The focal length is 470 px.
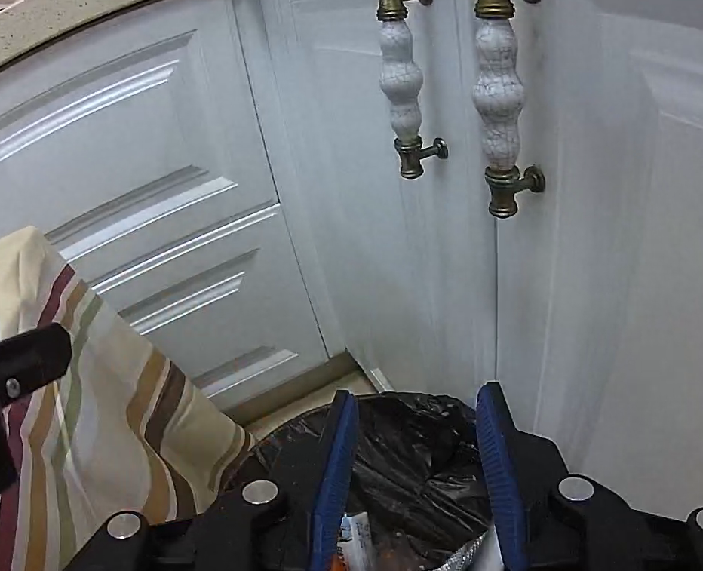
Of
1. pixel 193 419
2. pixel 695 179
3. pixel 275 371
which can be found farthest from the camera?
pixel 275 371

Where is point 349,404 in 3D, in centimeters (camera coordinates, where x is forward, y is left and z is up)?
(11.3, 0.1, -3.0)

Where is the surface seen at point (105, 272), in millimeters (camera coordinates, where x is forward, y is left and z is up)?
(568, 338, 18)

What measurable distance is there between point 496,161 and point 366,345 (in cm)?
51.2

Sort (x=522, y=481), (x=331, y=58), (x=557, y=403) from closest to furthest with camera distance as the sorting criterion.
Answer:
1. (x=522, y=481)
2. (x=557, y=403)
3. (x=331, y=58)

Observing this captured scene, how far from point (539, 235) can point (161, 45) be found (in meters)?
0.478

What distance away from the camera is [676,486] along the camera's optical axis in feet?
0.610

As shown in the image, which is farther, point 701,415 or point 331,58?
point 331,58

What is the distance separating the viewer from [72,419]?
0.837 ft

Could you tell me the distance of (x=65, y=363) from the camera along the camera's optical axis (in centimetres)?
13.6

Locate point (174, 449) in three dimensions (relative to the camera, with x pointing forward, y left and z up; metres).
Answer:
(0.439, 0.189, -0.168)

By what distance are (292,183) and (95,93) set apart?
29.7cm

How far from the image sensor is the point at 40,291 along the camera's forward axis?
0.291m

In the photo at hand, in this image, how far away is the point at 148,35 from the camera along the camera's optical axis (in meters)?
0.446

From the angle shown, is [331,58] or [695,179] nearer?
[695,179]

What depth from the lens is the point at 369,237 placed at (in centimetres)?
46.0

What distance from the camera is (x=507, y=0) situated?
149mm

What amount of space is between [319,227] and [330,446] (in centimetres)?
55.5

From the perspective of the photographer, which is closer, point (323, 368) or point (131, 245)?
point (131, 245)

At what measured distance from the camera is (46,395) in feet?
0.790

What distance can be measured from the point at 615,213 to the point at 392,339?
15.10 inches

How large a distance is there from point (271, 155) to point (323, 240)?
5.46 inches

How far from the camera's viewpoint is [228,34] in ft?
1.608
